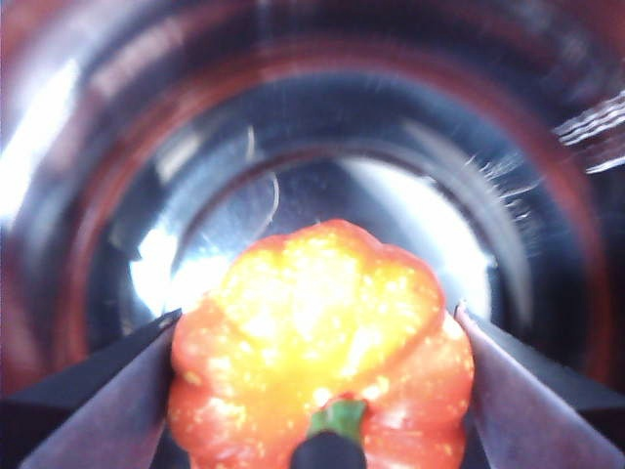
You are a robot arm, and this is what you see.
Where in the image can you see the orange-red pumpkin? x=322, y=331
